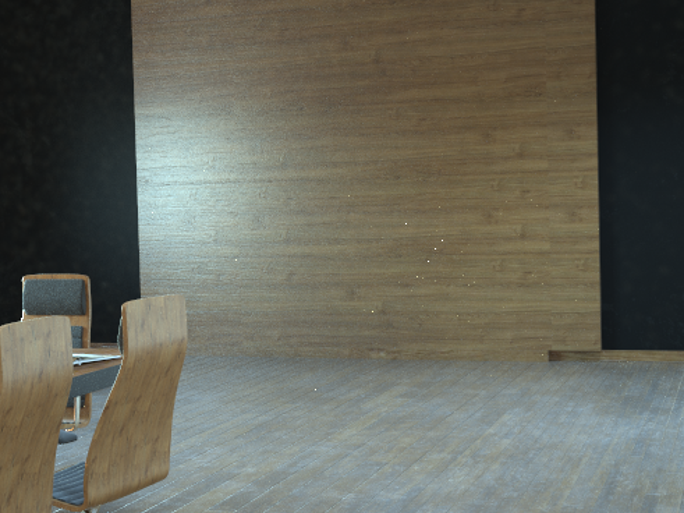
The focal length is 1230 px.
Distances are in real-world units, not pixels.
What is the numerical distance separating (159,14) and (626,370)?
18.1ft

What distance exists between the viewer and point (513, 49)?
10.9 metres

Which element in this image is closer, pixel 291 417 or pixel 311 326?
pixel 291 417

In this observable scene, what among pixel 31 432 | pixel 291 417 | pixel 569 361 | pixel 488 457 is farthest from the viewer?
pixel 569 361

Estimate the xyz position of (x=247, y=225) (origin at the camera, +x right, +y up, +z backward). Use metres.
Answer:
(-0.91, 0.30, -11.77)

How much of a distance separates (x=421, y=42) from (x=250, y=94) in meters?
1.72

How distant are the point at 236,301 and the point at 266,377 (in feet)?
5.29

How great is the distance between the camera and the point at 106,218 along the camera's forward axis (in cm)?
1233

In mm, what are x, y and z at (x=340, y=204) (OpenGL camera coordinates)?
(-17, 486, -11482)

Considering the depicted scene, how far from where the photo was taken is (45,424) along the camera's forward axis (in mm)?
3805

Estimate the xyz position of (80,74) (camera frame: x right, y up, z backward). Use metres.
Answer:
(-2.65, 1.84, -12.34)

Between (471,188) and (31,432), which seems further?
(471,188)

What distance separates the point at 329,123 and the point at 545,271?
240 cm

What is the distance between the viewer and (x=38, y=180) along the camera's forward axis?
1254 centimetres

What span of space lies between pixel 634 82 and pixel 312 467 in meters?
5.46

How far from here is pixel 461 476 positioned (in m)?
6.51

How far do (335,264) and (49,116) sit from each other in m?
3.42

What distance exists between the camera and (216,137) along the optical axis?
1182cm

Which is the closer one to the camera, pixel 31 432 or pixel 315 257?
pixel 31 432

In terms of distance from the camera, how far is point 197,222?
11.9 meters

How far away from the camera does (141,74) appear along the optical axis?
12021 mm

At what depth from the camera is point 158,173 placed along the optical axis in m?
12.0

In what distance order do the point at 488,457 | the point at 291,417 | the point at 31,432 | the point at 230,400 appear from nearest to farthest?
the point at 31,432
the point at 488,457
the point at 291,417
the point at 230,400
